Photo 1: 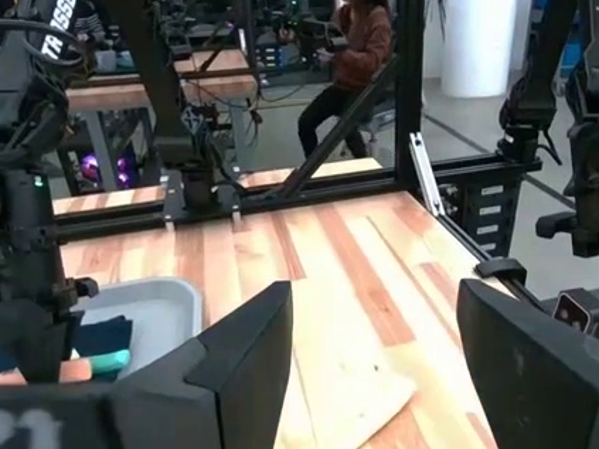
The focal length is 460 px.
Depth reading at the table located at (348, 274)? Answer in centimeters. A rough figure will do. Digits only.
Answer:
61
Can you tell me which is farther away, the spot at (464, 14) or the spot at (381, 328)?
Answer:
spot at (464, 14)
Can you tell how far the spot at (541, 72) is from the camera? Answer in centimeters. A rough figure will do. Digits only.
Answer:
73
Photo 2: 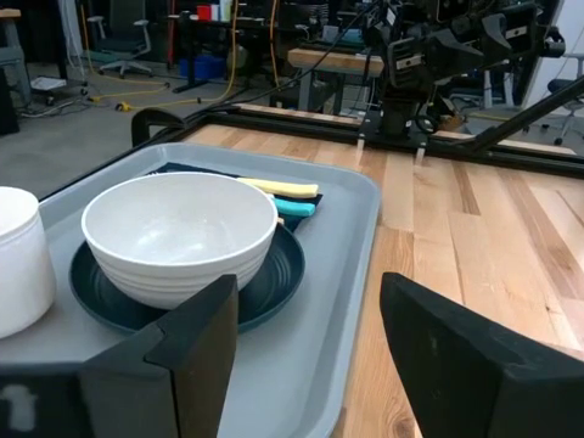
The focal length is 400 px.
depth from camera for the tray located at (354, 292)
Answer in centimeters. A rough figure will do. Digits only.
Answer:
34
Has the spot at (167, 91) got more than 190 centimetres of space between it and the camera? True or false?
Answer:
True
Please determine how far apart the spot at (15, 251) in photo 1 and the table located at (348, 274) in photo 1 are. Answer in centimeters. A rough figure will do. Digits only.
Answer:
37
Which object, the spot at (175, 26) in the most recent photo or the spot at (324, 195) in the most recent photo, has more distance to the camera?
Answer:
spot at (175, 26) in the most recent photo
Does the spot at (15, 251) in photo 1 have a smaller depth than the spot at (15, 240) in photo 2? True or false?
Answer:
False
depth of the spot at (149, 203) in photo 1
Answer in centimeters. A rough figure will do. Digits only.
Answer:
81
